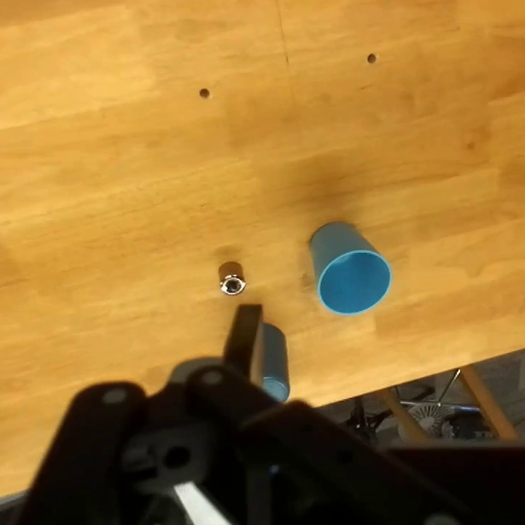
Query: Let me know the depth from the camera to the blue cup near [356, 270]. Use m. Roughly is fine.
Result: 0.59 m
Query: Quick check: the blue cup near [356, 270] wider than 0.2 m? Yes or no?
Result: no
